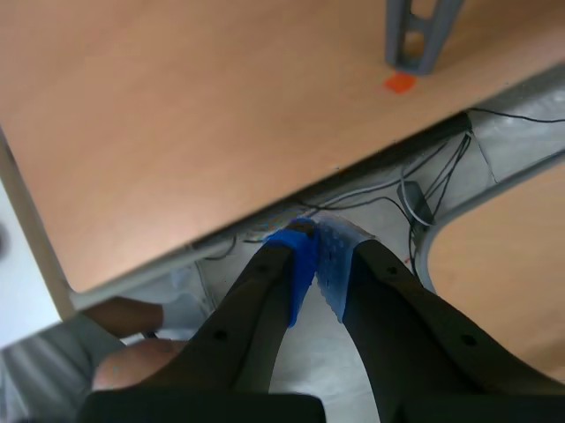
Along the optical axis, point <136, 55> lies beyond point <504, 63> by 0.096 metres.
Point <286, 54> is at a depth of 0.353 metres.
In camera coordinates, point <161, 141> has a depth of 0.401 metres.
